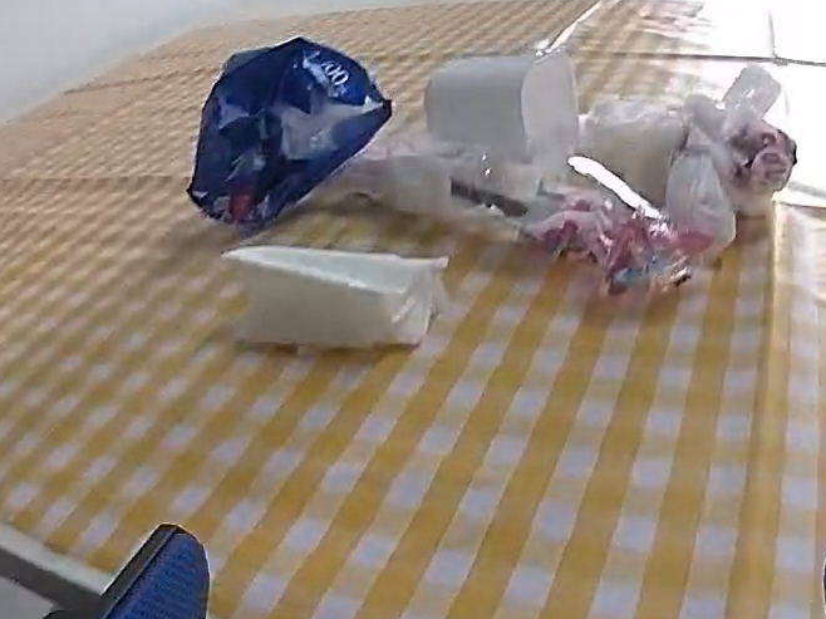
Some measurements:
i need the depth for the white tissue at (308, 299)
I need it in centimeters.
That's 26.7 cm.
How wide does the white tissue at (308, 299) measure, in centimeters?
About 3.4 cm across.
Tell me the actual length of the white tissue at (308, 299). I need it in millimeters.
Roughly 73 mm at its longest.
